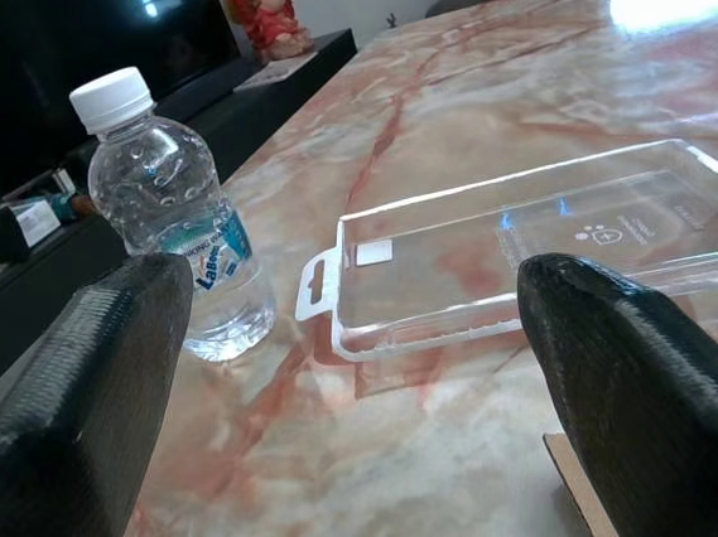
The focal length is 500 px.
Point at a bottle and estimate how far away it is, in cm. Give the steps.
Location: (153, 178)
Edges: (92, 82), (257, 342)
Apparent span = √((257 - 92)² + (342 - 82)²) = 308 px
True span ≈ 13.0 cm
Depth = focal length × true span / apparent span = 500 × 13.0 / 308 = 21.1 cm
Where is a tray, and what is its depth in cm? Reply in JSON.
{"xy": [419, 271], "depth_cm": 23.6}
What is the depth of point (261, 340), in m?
0.24
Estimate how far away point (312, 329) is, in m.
0.23
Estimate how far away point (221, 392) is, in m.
0.22
